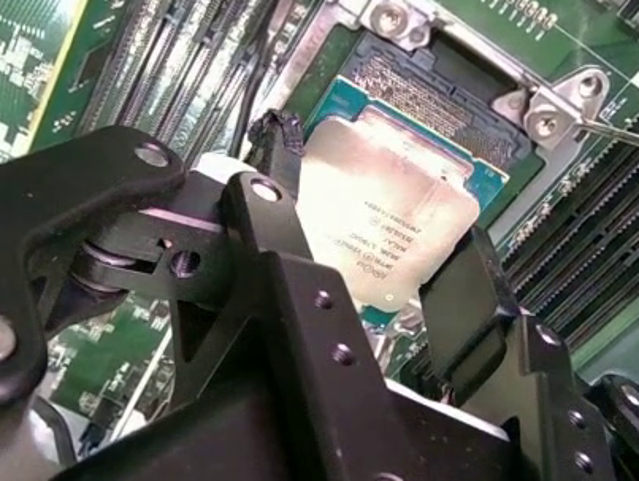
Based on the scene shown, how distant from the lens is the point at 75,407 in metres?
0.229

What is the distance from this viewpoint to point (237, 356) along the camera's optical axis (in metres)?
0.093

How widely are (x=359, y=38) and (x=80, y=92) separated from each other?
0.224 feet

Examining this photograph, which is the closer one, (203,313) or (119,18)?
(203,313)

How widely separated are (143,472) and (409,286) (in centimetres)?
10.8

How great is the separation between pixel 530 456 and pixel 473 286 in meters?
0.058

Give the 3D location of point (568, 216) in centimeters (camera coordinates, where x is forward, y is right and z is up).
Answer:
(17.1, 6.8, 0.6)

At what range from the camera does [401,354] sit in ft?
0.669

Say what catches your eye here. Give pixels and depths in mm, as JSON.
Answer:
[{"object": "cpu", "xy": [382, 211], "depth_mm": 148}, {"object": "open motherboard socket", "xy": [430, 69], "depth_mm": 155}]

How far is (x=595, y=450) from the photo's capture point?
92mm

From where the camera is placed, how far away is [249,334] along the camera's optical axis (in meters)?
0.091

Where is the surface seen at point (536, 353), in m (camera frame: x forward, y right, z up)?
(0.115, 0.040, -0.021)

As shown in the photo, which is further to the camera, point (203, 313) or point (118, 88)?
point (118, 88)

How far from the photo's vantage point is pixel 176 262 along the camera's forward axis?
0.361 ft

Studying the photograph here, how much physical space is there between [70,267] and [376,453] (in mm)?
62

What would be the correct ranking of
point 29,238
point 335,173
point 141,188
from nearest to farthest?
point 29,238 < point 141,188 < point 335,173

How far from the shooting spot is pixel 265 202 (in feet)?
0.363

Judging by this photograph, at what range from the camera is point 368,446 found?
6.8cm
